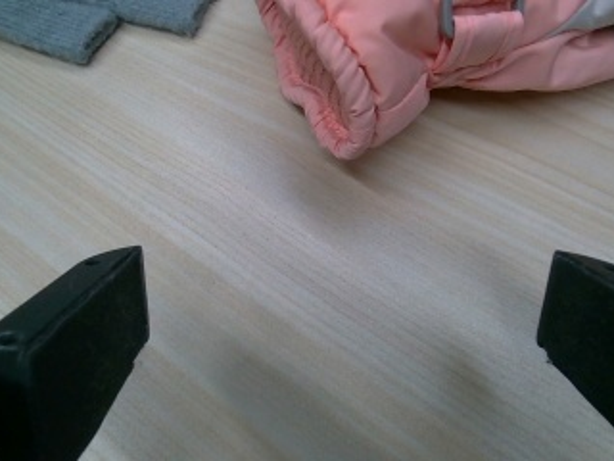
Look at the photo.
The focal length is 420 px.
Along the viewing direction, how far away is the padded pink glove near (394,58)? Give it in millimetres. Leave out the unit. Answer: 107
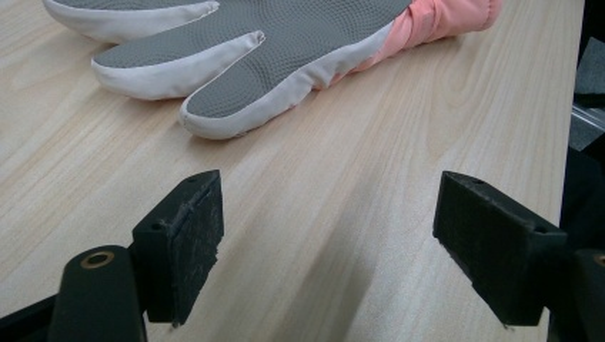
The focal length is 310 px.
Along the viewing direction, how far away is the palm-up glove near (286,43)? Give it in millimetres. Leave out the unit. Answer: 135
